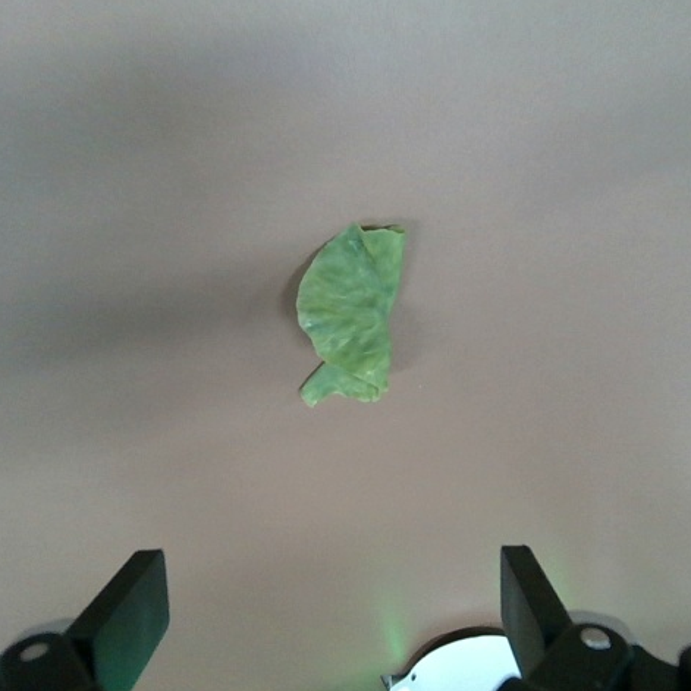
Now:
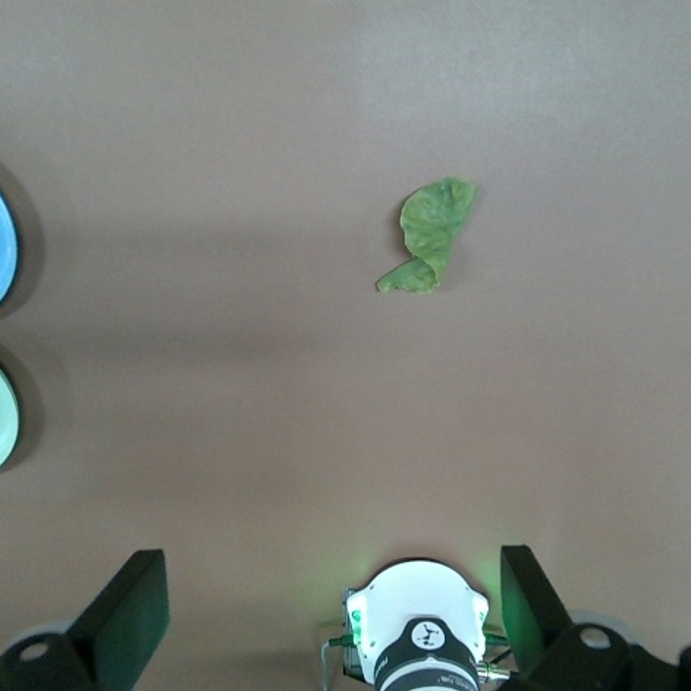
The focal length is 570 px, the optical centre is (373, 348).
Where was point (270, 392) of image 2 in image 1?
[213, 542]
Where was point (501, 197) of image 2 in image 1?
[444, 227]
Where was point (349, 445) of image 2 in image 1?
[336, 561]
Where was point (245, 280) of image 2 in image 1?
[117, 440]
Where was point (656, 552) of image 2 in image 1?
out of view
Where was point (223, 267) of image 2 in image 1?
[79, 434]
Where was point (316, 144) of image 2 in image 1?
[129, 240]
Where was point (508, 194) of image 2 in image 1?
[454, 219]
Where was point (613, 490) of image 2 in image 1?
[676, 510]
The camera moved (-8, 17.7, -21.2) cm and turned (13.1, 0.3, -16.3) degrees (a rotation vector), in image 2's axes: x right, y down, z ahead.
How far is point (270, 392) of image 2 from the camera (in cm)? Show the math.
Same point in image 1: (213, 542)
Lens distortion: small
With the camera's turn undone = (213, 542) rotated by (-13.1, -0.3, 16.3) degrees = (120, 639)
Parallax in y = 639 - 392 = 247 px
Pixels from centre = 639 - 348 = 291 px
Depth = (focal length × move down - pixels from centre × move ahead) / parallax = (570 × 17.7 - 291 × (-21.2)) / 247 = (10089 - (-6169.2)) / 247 = 16258.2 / 247 = 65.8 cm
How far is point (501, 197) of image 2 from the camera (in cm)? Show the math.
Same point in image 1: (444, 227)
Lens distortion: small
With the camera's turn undone = (444, 227) rotated by (-13.1, -0.3, 16.3) degrees = (452, 381)
Parallax in y = 381 - 197 = 184 px
Pixels from centre = 381 - 348 = 33 px
Depth = (focal length × move down - pixels from centre × move ahead) / parallax = (570 × 17.7 - 33 × (-21.2)) / 184 = (10089 - (-699.6)) / 184 = 10788.6 / 184 = 58.6 cm
